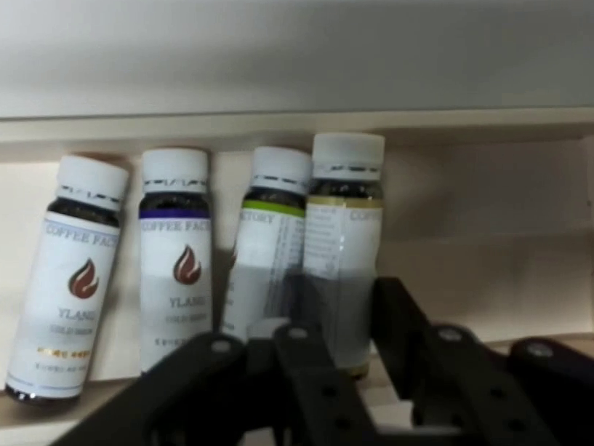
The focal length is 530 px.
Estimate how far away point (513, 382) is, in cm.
10.2
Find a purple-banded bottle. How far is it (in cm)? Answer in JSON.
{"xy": [174, 265], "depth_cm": 17.2}
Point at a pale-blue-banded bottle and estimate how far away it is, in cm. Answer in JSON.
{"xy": [64, 302], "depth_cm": 16.7}
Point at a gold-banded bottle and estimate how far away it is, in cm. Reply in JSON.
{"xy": [347, 236], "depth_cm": 15.8}
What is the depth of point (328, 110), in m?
0.198
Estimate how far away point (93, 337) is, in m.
0.178
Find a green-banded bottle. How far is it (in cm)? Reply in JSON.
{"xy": [264, 236], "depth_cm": 17.0}
